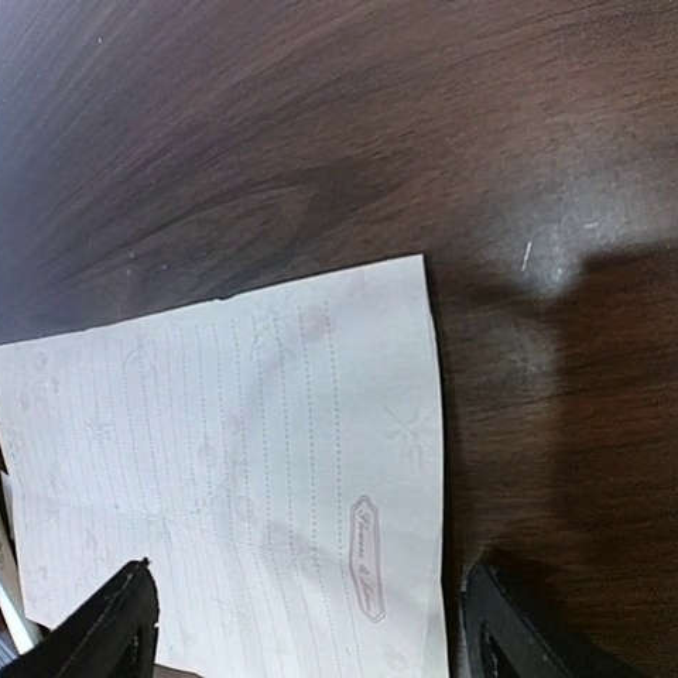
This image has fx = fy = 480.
Input: Quick one: lateral offset from the jaws to the paper at (247, 441)?
Output: Left by 1.7cm.
Input: In the approach direction, what's the distance between the fingertips and the paper at (247, 441)?
Output: 4.5cm.
Input: Up or down from the gripper's aim in the wrist cam: how far to the paper at (247, 441)?
Output: Up by 0.8cm.
